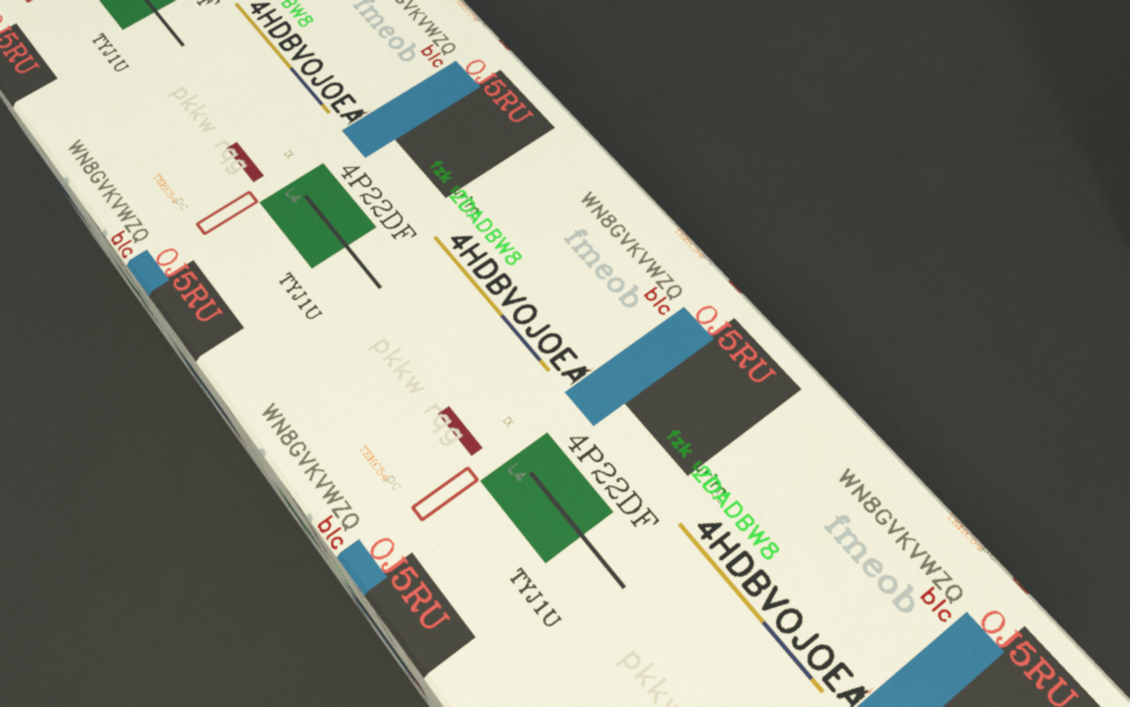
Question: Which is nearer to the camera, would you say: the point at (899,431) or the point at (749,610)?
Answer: point at (749,610)

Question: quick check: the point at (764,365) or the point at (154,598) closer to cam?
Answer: point at (764,365)

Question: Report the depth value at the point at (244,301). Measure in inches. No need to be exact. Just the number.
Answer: 7

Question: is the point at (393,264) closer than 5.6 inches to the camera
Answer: No

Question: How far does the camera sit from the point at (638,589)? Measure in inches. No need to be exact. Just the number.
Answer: 7

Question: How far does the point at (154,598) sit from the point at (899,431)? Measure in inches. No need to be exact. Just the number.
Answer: 6

